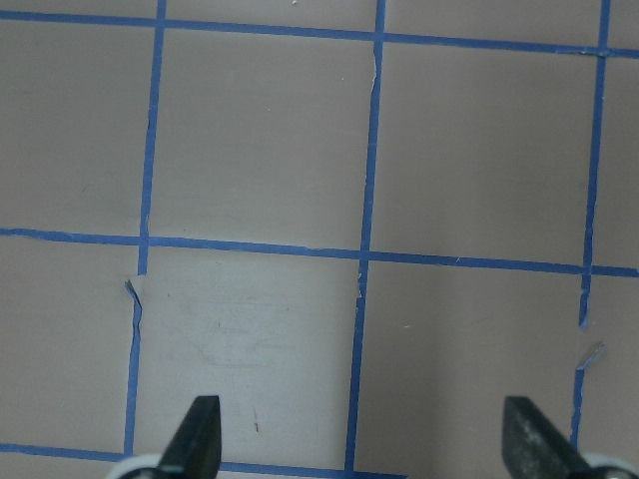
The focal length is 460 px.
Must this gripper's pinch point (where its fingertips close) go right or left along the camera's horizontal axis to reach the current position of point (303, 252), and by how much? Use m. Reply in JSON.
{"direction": "left", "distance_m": 0.035}

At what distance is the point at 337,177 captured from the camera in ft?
1.661

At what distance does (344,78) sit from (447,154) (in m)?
0.140

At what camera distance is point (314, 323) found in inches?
19.92

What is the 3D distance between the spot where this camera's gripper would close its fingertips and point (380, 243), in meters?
0.353

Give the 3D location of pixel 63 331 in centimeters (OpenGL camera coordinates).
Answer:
(-28.8, -10.3, -50.9)

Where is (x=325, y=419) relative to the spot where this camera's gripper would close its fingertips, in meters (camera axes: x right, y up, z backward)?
(-0.010, -0.139, -0.344)

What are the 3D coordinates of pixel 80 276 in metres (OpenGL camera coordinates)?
(-0.269, -0.042, -0.509)

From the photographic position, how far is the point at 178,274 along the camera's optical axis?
0.508 m

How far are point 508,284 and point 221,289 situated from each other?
1.032ft

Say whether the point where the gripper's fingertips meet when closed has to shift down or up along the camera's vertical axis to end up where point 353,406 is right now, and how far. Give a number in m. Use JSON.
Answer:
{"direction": "down", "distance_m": 0.125}

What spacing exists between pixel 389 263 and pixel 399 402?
0.498 ft

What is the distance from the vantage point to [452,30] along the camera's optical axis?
0.506 meters

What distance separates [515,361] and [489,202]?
0.176 metres

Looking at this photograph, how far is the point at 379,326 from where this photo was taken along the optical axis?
505 millimetres

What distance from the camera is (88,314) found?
50.8 cm

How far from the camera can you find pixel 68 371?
20.01 inches

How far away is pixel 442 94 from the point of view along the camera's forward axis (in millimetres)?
506

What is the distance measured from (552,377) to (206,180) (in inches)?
17.17

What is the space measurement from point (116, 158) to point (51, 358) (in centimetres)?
23.3

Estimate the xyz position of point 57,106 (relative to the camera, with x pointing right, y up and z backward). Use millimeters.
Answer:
(-295, 147, -510)

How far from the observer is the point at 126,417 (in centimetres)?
50.8
